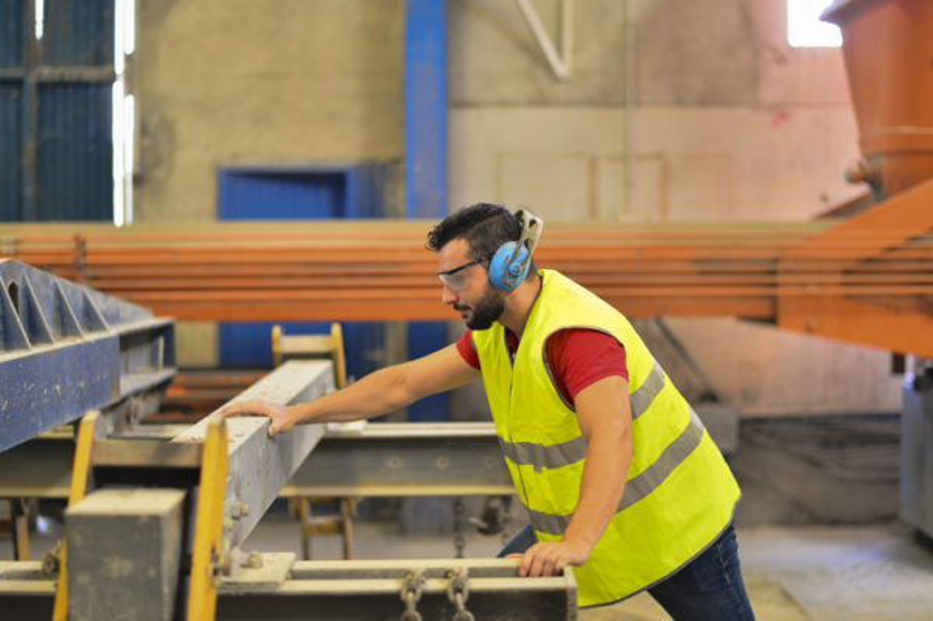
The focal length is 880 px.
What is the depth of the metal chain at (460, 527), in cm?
337.1
